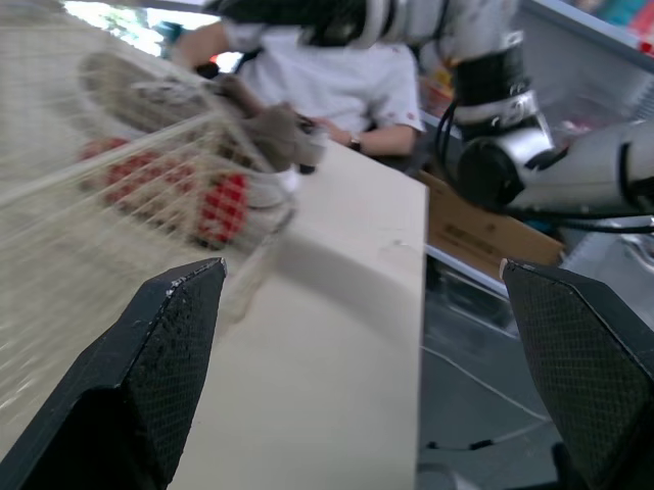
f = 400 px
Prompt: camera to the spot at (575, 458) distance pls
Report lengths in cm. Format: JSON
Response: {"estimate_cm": 7.3}

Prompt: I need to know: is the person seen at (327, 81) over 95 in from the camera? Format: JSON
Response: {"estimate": false}

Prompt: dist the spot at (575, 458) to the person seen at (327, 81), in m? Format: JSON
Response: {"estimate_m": 1.034}

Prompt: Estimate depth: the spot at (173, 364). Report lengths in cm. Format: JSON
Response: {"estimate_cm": 7.0}

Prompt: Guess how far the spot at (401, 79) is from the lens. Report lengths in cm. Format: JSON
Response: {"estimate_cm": 105.0}

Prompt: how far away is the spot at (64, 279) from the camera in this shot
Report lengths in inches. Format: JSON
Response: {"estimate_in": 11.0}

